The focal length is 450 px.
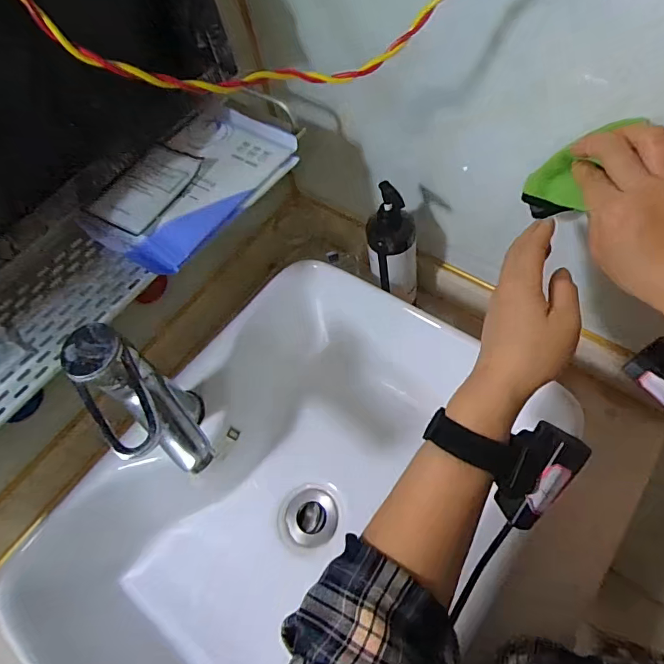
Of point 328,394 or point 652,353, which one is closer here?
point 652,353

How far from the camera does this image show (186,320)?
62.0 centimetres

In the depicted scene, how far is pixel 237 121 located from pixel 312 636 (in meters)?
0.47

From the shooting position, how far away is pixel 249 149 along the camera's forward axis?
0.45 metres

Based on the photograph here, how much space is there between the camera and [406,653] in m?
0.25

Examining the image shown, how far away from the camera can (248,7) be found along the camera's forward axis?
486 mm

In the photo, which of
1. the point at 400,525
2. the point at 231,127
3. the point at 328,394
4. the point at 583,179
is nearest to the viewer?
the point at 400,525

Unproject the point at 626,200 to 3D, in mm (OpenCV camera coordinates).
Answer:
(201, -90, 303)

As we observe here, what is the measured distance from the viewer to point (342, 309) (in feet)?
1.82

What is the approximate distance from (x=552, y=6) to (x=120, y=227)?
385 millimetres

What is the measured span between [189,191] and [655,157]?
1.259ft

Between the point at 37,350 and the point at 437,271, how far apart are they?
461 millimetres

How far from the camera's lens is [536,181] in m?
0.38

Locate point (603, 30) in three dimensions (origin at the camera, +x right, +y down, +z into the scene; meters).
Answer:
(0.184, -0.204, 0.303)

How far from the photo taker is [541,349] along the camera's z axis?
0.967ft

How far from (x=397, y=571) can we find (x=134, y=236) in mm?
349

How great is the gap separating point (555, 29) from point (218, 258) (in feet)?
1.53

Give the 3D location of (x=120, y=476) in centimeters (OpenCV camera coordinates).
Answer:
(-20.4, 14.0, 43.0)

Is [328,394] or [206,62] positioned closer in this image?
[206,62]

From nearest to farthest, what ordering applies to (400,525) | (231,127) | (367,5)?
1. (400,525)
2. (367,5)
3. (231,127)

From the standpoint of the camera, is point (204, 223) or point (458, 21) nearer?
point (458, 21)

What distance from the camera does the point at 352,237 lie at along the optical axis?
0.65 meters

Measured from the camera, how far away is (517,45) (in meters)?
0.34
